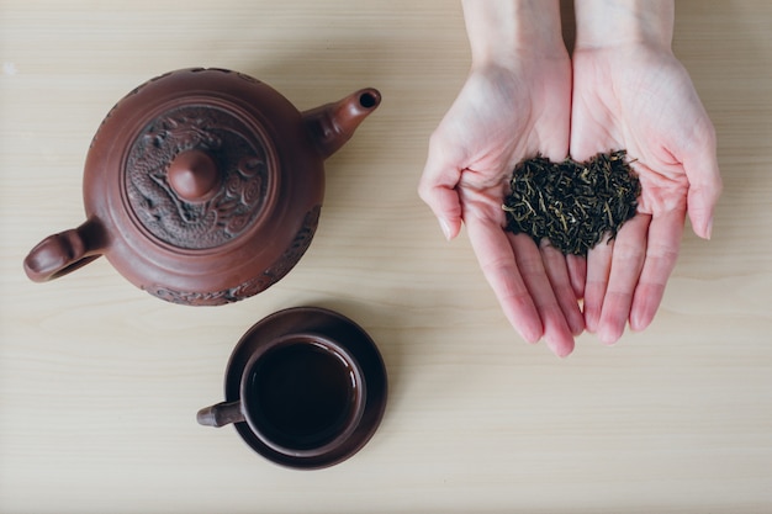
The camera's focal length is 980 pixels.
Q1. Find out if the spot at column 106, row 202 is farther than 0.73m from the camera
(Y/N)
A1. N

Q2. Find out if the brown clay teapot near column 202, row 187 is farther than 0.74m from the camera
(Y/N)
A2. N

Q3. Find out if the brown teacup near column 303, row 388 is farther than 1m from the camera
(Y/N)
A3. N

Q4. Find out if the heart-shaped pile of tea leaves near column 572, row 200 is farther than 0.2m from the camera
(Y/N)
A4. Y

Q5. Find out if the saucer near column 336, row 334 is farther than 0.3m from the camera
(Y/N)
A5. Y

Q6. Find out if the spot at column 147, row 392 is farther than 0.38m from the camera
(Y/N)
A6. Y

